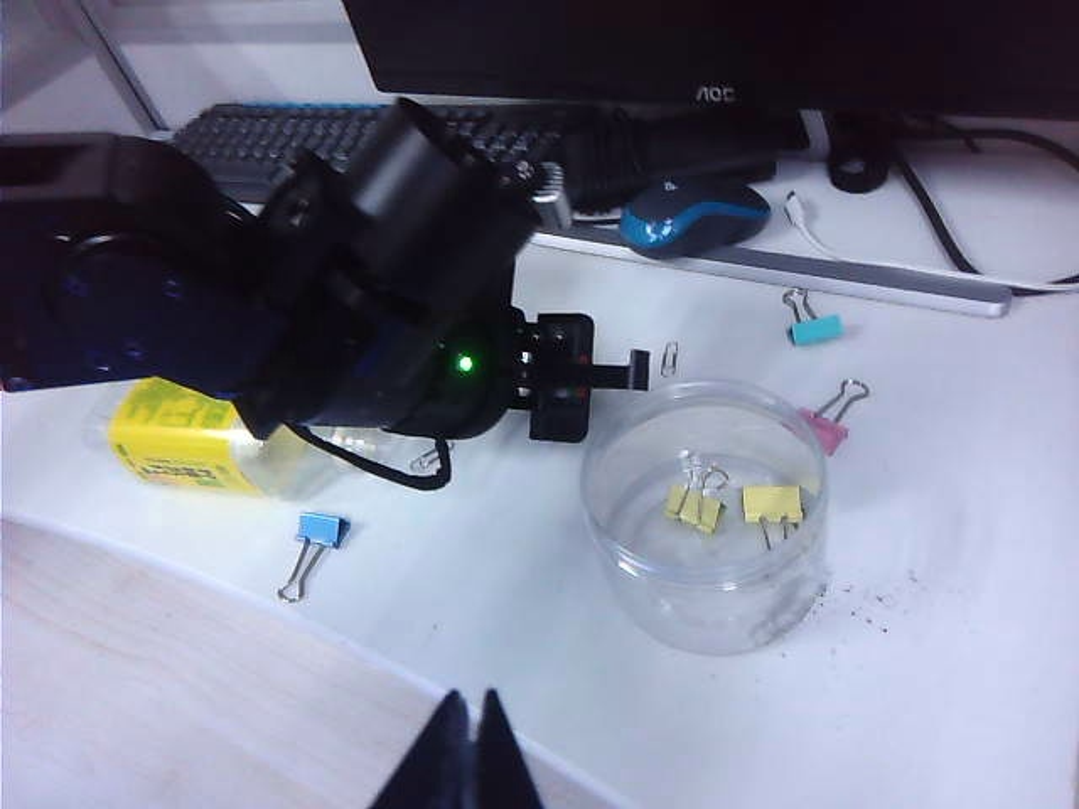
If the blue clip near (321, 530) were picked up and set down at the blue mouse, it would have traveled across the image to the right.
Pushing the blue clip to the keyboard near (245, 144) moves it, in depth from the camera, farther
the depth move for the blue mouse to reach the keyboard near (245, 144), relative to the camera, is farther
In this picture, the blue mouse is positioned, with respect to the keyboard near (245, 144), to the right.
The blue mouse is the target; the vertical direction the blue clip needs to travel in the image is up.
